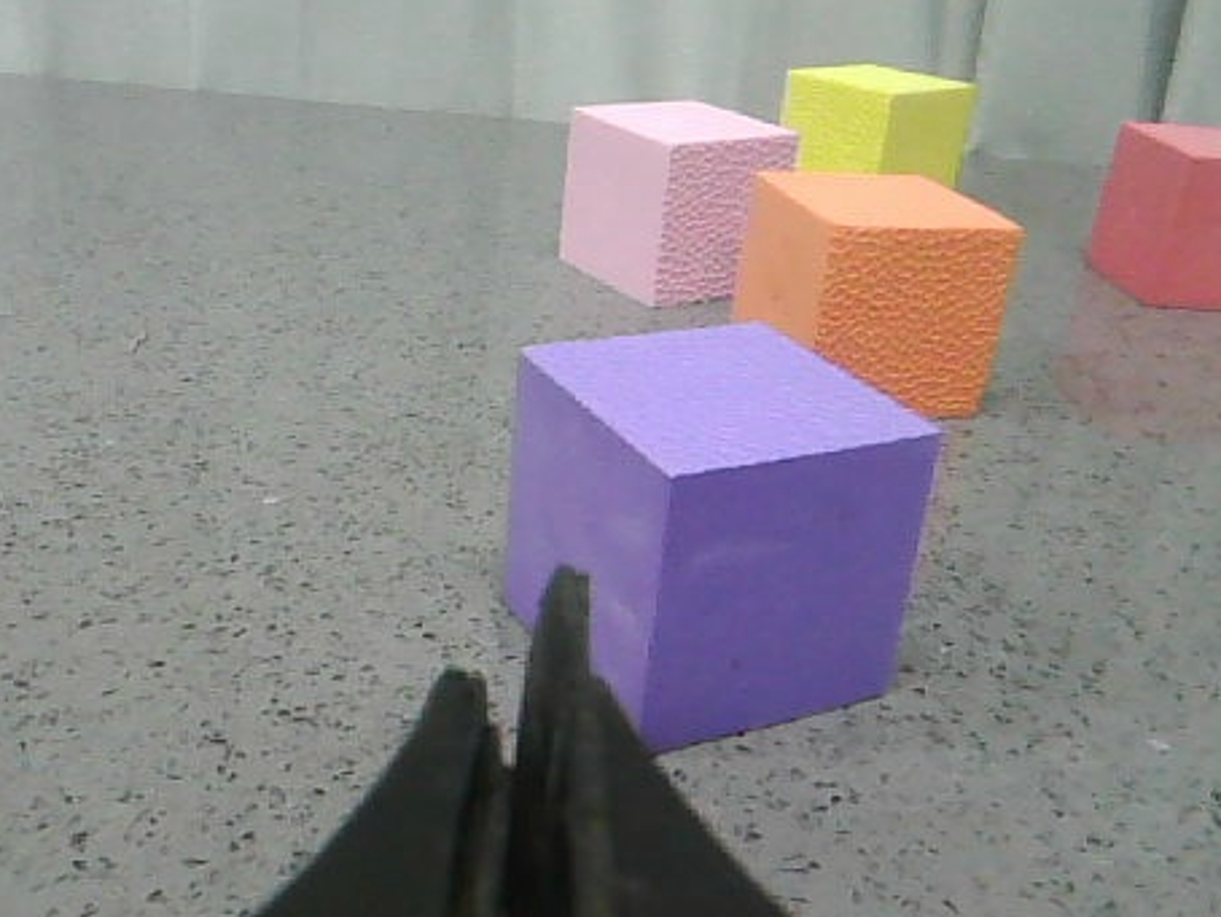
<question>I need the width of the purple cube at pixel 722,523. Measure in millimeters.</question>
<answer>82 mm</answer>
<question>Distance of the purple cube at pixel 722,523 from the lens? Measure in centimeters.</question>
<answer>22.6 cm</answer>
